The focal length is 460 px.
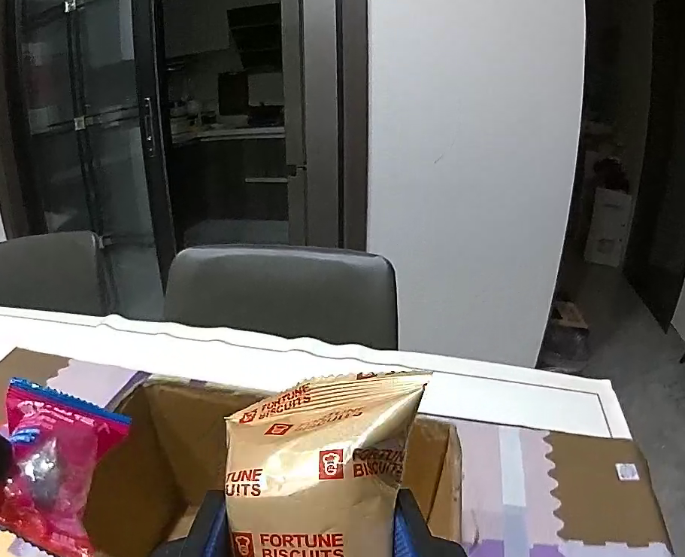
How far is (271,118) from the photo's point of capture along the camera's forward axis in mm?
3549

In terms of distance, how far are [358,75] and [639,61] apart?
2794mm

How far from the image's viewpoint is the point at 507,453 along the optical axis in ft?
1.518

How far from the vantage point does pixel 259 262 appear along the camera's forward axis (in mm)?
719

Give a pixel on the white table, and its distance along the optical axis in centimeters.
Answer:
(526,387), 57.9 centimeters

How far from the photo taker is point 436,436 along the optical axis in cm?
28.5

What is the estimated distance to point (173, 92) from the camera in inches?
141.87

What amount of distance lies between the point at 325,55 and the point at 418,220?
599mm

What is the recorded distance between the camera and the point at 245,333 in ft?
2.259

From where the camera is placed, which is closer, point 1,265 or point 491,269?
point 1,265

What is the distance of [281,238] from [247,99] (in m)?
1.319

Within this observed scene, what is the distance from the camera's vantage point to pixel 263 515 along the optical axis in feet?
0.307

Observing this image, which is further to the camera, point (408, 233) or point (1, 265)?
point (408, 233)

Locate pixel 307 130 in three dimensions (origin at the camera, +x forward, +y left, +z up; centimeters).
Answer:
(153.7, 11.0, 51.1)

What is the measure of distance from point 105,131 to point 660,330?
3.019m

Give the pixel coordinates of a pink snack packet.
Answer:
(48, 470)

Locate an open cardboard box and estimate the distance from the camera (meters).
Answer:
[150, 492], 0.322 meters

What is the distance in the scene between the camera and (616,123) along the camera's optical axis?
3123 millimetres

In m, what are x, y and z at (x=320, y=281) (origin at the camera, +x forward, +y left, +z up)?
(0.702, 0.033, -0.004)
